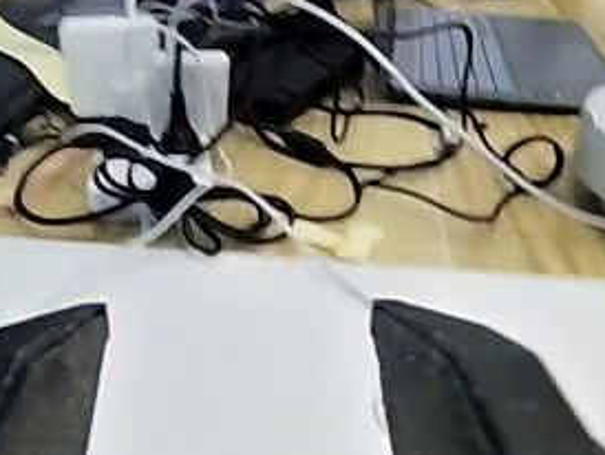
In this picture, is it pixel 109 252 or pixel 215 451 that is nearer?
pixel 215 451

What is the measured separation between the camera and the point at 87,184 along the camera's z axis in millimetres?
517

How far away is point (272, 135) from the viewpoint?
1.985 ft

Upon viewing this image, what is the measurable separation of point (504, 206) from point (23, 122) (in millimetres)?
420

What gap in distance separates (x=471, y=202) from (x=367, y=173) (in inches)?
3.40

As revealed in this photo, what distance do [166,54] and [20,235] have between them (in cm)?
18.1

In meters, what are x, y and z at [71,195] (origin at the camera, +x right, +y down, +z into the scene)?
(-0.177, -0.025, 0.502)

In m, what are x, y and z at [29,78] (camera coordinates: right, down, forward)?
(-0.269, -0.147, 0.651)

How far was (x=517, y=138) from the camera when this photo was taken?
2.058 ft

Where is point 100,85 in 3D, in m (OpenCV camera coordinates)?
(-0.167, -0.117, 0.550)

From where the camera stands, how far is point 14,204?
473 mm

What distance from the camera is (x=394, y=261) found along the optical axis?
45.4 cm

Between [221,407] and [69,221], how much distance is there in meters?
0.204

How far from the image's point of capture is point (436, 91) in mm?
689

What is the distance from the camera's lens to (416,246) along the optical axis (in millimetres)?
472

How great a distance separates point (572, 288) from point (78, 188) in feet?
1.168

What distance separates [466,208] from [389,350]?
444mm

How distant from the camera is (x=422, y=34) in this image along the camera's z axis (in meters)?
0.869

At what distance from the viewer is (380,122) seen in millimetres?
647
